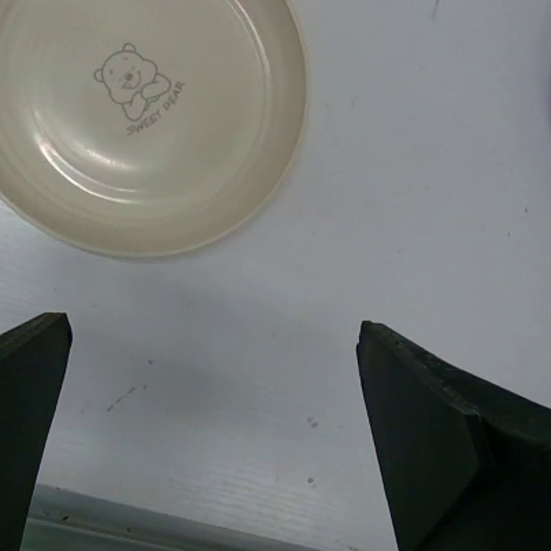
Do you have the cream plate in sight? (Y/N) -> Y
